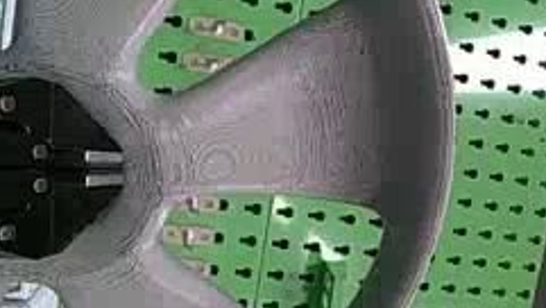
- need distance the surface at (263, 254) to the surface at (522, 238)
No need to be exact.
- 450 millimeters
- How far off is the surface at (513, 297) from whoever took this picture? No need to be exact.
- 817 millimeters
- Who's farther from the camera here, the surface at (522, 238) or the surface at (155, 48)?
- The surface at (522, 238)
